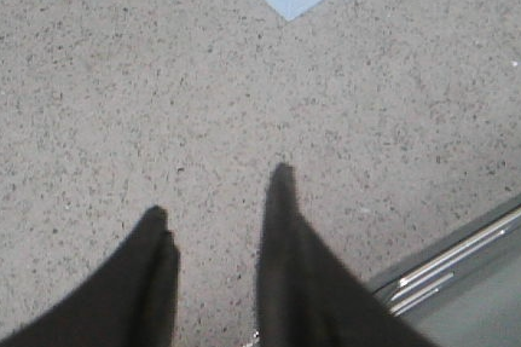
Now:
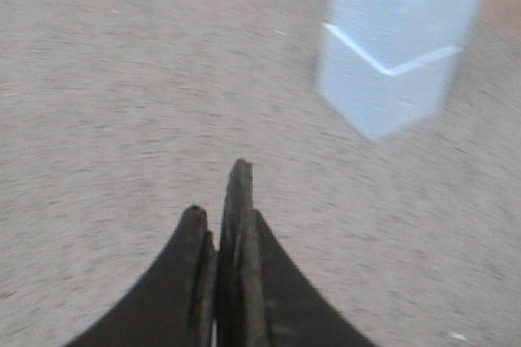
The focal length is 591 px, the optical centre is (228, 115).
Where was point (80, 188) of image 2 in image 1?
out of view
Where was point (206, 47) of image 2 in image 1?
out of view
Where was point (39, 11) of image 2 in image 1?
out of view
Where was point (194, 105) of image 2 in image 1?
[102, 0]
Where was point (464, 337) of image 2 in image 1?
[370, 211]
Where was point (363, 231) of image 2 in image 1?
[278, 118]
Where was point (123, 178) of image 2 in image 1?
[35, 90]
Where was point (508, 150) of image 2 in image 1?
[424, 13]
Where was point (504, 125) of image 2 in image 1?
out of view
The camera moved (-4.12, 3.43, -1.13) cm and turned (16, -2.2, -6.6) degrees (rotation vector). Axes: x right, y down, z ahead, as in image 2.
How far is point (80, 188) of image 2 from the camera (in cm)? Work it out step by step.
In image 1: out of view, so can't triangulate
Depth ≈ 36.3 cm
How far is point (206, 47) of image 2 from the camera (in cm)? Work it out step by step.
In image 1: out of view, so can't triangulate
Depth ≈ 46.4 cm
